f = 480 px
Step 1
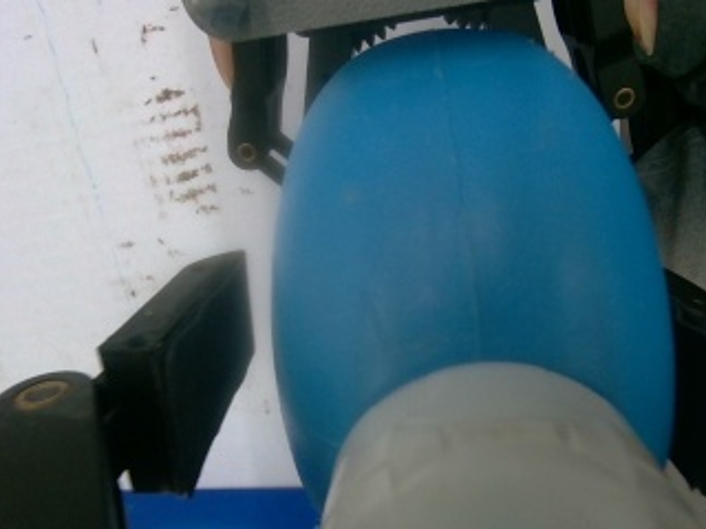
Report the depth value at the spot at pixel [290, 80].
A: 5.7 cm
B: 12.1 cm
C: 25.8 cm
C
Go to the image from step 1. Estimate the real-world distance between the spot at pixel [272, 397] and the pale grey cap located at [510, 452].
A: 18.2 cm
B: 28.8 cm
B
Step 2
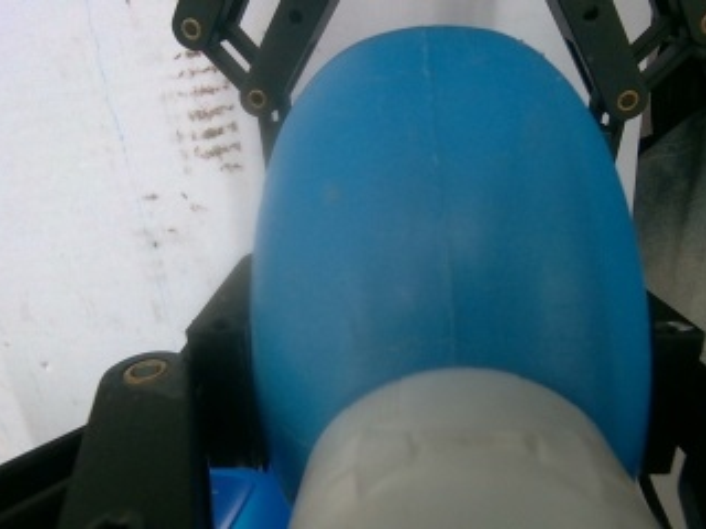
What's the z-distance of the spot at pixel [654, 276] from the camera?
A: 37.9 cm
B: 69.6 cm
A
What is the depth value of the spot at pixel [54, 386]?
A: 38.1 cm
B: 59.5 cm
A
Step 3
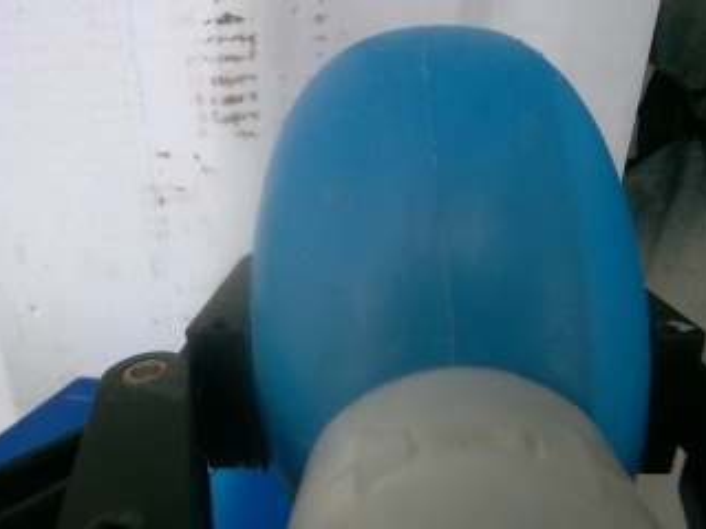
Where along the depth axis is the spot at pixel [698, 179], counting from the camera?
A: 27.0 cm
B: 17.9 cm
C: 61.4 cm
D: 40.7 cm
D
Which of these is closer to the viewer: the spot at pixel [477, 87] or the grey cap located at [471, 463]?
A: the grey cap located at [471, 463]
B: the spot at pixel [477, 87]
A
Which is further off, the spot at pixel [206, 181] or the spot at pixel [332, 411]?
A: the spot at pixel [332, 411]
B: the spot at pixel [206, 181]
B
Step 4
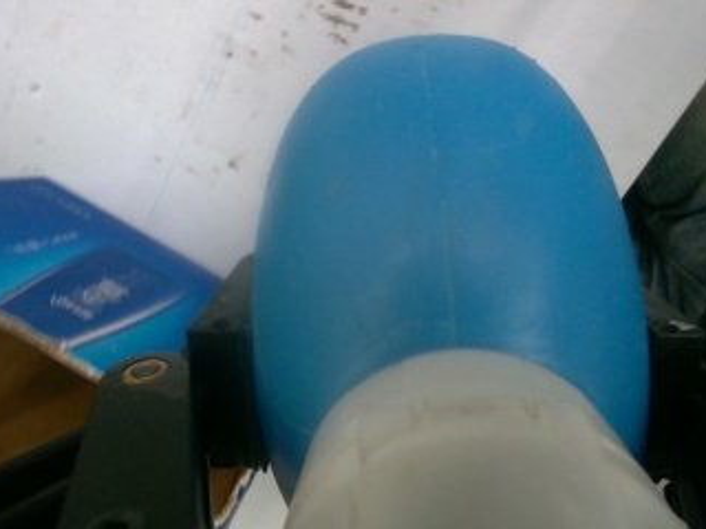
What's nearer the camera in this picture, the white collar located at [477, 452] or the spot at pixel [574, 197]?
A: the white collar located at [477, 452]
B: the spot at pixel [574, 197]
A
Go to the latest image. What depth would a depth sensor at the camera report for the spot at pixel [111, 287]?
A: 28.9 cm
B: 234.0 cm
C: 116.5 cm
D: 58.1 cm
A
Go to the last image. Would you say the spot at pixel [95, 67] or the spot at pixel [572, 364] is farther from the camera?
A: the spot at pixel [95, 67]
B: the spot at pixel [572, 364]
A
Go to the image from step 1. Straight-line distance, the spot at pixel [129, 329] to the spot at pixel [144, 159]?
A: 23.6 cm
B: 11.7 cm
A
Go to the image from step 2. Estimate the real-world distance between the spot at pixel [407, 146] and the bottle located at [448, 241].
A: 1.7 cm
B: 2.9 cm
A
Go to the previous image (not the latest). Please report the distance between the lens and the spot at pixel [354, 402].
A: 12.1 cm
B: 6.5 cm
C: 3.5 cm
B
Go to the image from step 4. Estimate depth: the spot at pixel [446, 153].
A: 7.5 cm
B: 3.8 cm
A
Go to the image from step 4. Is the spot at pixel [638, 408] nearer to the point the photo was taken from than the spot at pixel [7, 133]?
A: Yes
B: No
A
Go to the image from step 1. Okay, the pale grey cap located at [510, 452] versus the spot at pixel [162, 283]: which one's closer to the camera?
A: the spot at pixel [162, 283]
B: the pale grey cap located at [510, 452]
B
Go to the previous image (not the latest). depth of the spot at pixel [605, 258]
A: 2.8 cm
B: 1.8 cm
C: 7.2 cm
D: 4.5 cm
C
